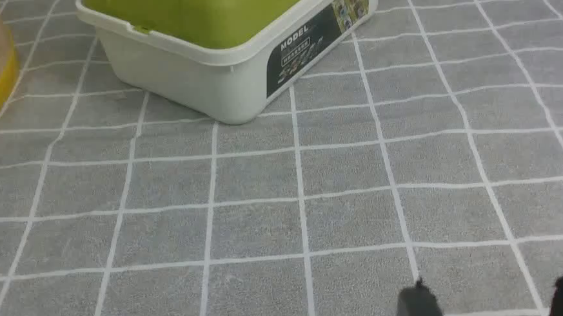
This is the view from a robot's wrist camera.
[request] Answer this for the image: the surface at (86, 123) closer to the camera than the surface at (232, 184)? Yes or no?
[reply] no
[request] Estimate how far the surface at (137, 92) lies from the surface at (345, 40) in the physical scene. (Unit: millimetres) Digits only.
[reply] 165
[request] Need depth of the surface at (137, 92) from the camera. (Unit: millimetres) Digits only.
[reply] 435
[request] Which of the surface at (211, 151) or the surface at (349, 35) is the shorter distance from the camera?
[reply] surface at (211, 151)
